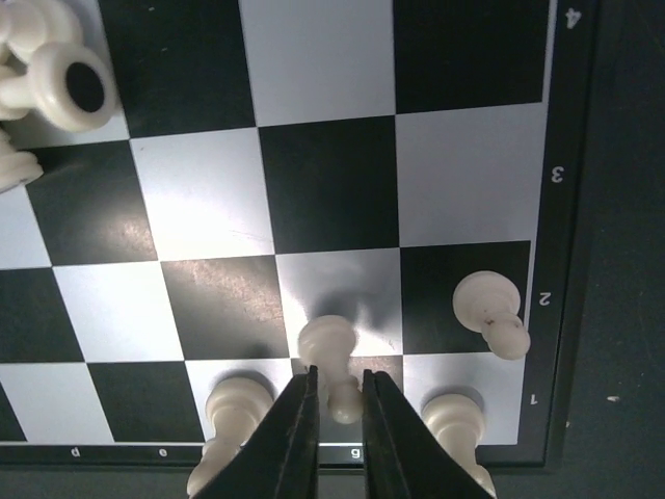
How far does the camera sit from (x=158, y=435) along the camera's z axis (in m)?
0.13

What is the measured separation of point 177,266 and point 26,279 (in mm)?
45

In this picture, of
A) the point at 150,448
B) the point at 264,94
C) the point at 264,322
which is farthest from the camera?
the point at 150,448

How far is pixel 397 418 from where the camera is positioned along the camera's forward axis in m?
0.07

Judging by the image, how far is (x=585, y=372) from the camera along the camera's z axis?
0.13 metres

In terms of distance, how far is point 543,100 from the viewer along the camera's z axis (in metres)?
0.09

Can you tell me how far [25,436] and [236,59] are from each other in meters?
0.14

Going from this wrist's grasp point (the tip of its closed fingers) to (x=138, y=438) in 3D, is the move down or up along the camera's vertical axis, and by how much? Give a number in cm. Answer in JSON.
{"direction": "down", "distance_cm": 2.8}

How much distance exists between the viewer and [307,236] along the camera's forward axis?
102mm

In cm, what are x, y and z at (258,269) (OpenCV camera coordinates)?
(-1.8, 0.5, 10.6)

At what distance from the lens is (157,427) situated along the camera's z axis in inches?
5.06

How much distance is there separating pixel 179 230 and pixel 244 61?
4.4 centimetres

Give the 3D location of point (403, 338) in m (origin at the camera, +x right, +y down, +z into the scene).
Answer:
(0.020, 0.024, 0.110)

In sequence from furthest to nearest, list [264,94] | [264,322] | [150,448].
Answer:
[150,448], [264,322], [264,94]

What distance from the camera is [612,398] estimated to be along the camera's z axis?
0.426 ft

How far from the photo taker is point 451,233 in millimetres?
98

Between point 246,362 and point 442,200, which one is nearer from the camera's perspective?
point 442,200

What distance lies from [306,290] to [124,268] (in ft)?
0.16

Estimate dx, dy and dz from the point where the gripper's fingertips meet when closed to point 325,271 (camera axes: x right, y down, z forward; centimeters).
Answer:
(-0.3, -2.8, 0.9)

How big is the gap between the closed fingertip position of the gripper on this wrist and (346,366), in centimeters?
0.7

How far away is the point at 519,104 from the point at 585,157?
2.0 centimetres

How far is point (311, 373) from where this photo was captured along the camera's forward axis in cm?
8.6

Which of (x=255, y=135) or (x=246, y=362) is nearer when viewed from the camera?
(x=255, y=135)

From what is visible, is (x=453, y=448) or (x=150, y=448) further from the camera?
(x=150, y=448)

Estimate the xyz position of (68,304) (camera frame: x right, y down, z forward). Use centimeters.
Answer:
(-7.4, 1.5, 11.5)

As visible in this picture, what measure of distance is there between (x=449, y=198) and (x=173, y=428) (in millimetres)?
109

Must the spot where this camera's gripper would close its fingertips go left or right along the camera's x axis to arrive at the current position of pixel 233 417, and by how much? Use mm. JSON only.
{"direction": "left", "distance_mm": 29}
